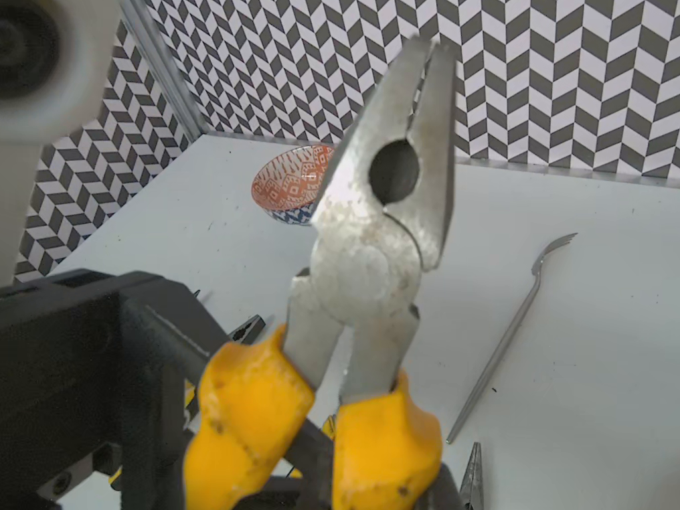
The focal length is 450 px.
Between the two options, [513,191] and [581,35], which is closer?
[581,35]

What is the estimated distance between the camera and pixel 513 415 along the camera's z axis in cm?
34.3

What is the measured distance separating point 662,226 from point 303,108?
459 millimetres

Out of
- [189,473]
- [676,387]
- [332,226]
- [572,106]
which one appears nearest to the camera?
[332,226]

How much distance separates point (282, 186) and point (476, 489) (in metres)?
0.40

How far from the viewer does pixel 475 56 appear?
468 millimetres

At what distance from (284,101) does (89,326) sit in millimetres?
588

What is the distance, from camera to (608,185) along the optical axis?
0.47 meters

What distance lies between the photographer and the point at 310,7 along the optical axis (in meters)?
0.53

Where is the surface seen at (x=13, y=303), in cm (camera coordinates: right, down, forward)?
(-7.6, 1.0, 10.7)

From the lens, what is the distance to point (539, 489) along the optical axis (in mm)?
308

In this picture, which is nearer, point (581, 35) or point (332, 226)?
point (332, 226)

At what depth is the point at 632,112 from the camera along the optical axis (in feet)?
1.39

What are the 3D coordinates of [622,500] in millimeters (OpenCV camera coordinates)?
(181, 146, 292)

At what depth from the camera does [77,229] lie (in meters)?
0.68

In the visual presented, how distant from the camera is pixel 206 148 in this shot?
73.4cm

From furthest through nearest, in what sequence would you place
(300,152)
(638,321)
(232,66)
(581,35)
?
(232,66) → (300,152) → (581,35) → (638,321)

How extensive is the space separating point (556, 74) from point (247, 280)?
384 millimetres

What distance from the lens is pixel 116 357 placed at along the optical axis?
0.409 feet

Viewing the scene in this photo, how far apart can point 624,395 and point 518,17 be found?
327mm

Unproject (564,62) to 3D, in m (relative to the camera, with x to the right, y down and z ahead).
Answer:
(0.222, -0.178, 0.425)

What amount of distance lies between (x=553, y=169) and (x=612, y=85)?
0.358ft
